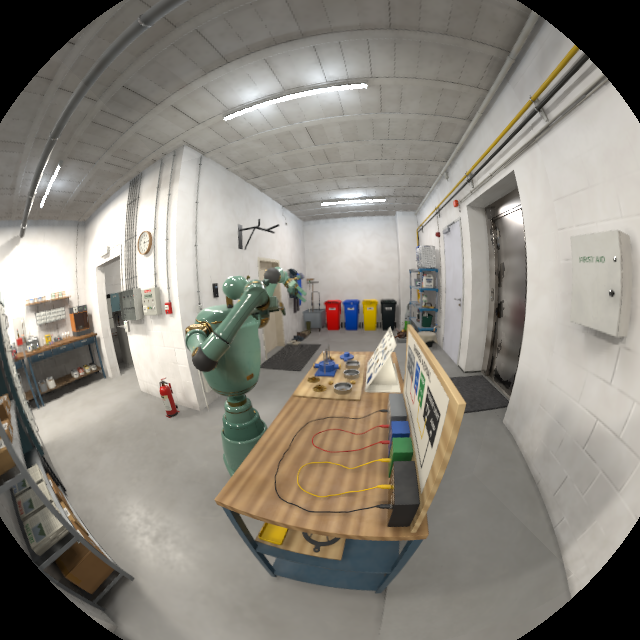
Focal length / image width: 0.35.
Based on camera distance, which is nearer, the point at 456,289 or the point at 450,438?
the point at 450,438

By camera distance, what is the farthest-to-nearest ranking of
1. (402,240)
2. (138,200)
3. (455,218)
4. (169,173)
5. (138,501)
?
(402,240) → (455,218) → (138,200) → (169,173) → (138,501)

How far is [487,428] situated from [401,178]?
12.789 ft

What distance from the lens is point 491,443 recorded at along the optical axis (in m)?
1.264

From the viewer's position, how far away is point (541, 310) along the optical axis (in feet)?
3.514

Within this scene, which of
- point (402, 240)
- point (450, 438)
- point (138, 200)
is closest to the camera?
point (450, 438)

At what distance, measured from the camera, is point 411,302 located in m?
5.043

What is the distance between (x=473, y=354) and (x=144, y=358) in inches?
176.95

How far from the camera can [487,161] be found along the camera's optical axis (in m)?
1.341

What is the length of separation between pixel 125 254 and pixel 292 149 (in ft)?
8.869

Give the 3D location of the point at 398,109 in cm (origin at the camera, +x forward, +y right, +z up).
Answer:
(149.4, 79.9, 214.1)

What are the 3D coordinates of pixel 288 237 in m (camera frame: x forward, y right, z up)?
(5.239, -0.768, 2.011)

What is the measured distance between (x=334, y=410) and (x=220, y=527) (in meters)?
1.154

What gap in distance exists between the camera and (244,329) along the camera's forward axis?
114.7 cm

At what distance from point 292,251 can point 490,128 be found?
4.968 metres

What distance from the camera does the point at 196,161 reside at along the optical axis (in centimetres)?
203.4

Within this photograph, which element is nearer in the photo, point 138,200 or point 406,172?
point 138,200

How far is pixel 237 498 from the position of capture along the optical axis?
489 mm

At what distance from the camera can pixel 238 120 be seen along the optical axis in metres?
1.602

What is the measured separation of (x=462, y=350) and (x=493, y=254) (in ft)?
4.479

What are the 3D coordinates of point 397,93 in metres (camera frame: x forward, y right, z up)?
(1.249, 0.716, 2.093)

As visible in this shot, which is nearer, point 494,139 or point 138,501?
point 138,501

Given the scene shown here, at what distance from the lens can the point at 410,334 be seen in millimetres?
749
